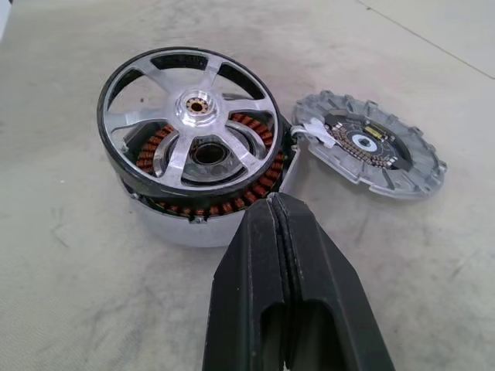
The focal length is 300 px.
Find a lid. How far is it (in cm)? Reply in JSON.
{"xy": [361, 141], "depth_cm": 17.1}
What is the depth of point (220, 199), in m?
0.119
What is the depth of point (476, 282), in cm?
12.7
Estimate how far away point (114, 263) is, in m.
0.136
